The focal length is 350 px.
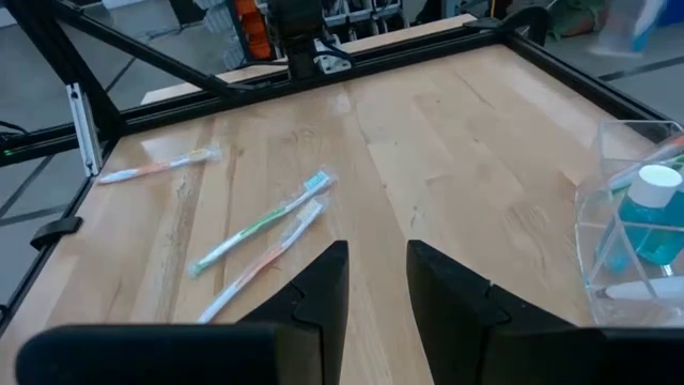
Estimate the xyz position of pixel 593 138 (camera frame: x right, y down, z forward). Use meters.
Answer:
(0.293, -0.066, 0.403)

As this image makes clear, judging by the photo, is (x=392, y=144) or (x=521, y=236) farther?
(x=392, y=144)

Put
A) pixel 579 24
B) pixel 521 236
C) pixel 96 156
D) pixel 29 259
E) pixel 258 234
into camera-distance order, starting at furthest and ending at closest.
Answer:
pixel 579 24, pixel 96 156, pixel 29 259, pixel 258 234, pixel 521 236

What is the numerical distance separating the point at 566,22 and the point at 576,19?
65 mm

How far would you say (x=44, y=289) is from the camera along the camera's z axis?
37.6 cm

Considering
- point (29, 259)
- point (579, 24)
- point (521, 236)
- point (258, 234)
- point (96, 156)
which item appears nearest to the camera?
point (521, 236)

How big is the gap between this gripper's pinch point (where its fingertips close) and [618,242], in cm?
23.9

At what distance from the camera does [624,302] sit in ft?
0.801

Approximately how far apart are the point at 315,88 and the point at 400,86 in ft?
0.499

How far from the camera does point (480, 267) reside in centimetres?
30.6

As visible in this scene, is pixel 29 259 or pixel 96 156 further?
pixel 96 156

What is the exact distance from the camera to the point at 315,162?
46.2 centimetres

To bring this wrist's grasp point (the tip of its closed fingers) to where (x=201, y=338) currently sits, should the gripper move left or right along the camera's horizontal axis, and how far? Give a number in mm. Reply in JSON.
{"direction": "left", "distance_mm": 25}

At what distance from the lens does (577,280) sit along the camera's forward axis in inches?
11.08

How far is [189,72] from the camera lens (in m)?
0.572

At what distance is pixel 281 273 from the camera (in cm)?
33.9

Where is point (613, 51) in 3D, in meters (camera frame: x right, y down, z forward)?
(1.716, -0.908, 2.182)

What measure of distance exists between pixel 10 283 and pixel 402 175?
48.4 centimetres

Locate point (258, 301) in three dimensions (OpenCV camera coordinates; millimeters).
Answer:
(-79, 98, 320)

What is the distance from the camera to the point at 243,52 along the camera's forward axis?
245.5 centimetres

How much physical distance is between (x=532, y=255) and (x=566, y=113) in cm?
24.3

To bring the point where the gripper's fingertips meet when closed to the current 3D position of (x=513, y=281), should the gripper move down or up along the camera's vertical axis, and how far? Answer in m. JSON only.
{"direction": "down", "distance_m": 0.055}

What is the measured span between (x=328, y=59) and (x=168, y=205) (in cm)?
37.4

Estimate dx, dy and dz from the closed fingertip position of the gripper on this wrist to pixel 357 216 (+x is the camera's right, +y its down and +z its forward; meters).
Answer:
(0.004, 0.005, 0.267)

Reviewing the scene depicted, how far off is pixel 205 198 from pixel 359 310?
260mm

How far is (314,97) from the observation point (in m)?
0.600

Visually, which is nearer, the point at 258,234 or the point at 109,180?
the point at 258,234
